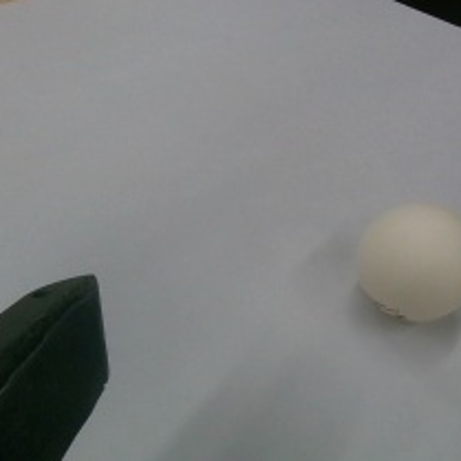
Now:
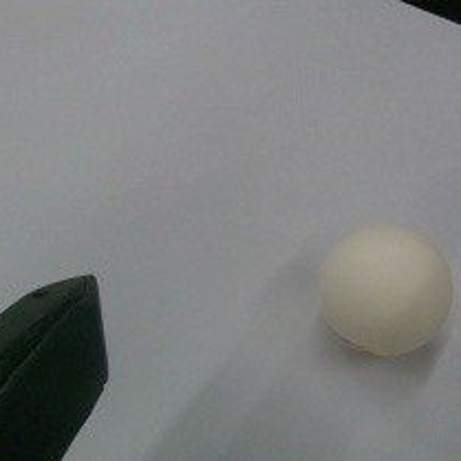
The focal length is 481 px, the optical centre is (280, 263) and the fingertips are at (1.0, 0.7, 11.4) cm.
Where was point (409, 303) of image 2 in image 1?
[441, 273]
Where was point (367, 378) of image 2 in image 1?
[397, 343]
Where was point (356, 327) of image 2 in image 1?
[391, 292]
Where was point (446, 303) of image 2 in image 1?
out of view
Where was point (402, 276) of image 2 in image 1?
[435, 248]
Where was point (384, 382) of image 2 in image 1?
[414, 348]
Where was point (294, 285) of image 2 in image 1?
[326, 265]
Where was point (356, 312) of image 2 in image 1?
[392, 277]
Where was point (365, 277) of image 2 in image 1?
[401, 247]
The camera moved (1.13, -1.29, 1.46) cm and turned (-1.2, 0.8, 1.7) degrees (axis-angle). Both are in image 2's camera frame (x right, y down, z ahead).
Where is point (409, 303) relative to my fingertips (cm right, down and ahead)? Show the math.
In image 1: (441, 273)
Lens distortion: small
With the camera's turn undone = (441, 273) rotated by (1.2, -0.8, -1.7) degrees = (434, 258)
Disparity in y = 258 - 303 = -45 px
Pixels from centre = 258 - 263 = -5 px
Depth = (focal length * move down - pixels from centre * move ahead) / disparity = (481 * (-1.29) - (-5) * 1.46) / (-45) = (-620.49 - (-7.3)) / (-45) = -613.19 / (-45) = 13.6 cm
Right of the camera = (x - centre x) * depth / focal length = (409 - 280) * 13.6 / 481 = 3.6 cm
Down from the camera = (y - centre y) * depth / focal length = (303 - 263) * 13.6 / 481 = 1.1 cm
From the fingertips = (right, down, depth) - fingertips = (3.6, 1.1, 13.6) - (1.0, 0.7, 11.4) = (2.6, 0.4, 2.2) cm
Between the fingers? no
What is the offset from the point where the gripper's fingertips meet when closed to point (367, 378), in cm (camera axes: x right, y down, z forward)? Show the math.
In image 1: (397, 343)
Lens distortion: small
With the camera's turn undone = (397, 343) rotated by (1.2, -0.8, -1.7) degrees = (392, 329)
Disparity in y = 329 - 378 = -49 px
Pixels from centre = 329 - 263 = 66 px
Depth = (focal length * move down - pixels from centre * move ahead) / disparity = (481 * (-1.29) - 66 * 1.46) / (-49) = (-620.49 - 96.36) / (-49) = -716.85 / (-49) = 14.6 cm
Right of the camera = (x - centre x) * depth / focal length = (367 - 280) * 14.6 / 481 = 2.6 cm
Down from the camera = (y - centre y) * depth / focal length = (378 - 263) * 14.6 / 481 = 3.5 cm
From the fingertips = (right, down, depth) - fingertips = (2.6, 3.5, 14.6) - (1.0, 0.7, 11.4) = (1.6, 2.8, 3.2) cm
Between the fingers? no
